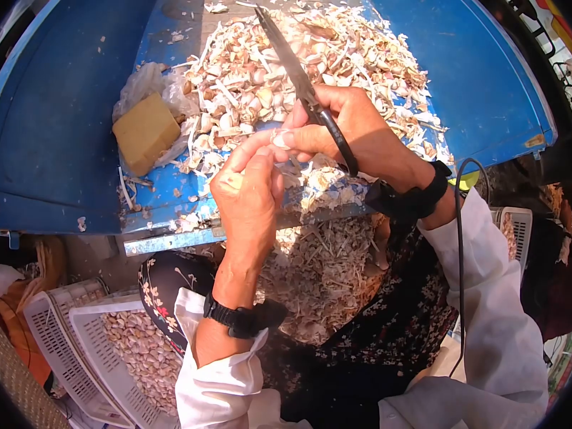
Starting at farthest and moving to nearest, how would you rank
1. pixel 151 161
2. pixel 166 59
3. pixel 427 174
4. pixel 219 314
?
pixel 166 59, pixel 151 161, pixel 219 314, pixel 427 174

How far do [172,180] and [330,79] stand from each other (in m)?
0.28

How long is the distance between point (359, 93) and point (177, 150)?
9.25 inches

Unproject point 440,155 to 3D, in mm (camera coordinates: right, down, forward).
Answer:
(281, -103, 317)

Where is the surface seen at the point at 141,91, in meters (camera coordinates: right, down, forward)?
(-0.216, -0.180, 0.237)

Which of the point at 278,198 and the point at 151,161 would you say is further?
the point at 151,161

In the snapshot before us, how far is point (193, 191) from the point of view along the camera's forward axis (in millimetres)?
277

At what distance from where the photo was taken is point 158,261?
0.797 feet

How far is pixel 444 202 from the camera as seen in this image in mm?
173

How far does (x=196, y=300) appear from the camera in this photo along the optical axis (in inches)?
9.30

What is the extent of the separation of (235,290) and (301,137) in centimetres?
16.0

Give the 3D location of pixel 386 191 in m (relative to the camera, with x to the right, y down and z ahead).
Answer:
(0.115, -0.026, 0.232)

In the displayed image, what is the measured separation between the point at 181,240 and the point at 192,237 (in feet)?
0.06

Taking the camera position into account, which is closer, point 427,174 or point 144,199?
point 427,174

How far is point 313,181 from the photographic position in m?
0.29

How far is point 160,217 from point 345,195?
25.9 cm

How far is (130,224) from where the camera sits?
0.26 meters

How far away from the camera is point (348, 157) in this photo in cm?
17.1

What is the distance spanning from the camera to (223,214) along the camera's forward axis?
0.21 metres

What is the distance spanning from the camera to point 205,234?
0.891 ft

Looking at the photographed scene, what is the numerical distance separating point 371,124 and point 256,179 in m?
0.11

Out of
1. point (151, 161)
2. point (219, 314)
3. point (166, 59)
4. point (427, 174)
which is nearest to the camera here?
point (427, 174)
